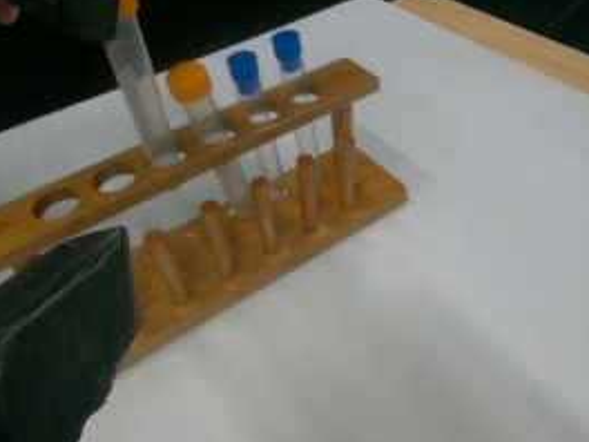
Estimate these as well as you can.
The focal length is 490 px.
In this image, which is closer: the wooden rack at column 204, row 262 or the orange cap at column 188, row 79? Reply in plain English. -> Pretty sure it's the orange cap.
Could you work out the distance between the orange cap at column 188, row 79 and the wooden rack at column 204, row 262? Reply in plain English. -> Best guess: 11.4 cm.
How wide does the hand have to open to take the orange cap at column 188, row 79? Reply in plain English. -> Around 1.8 cm, I'd say.
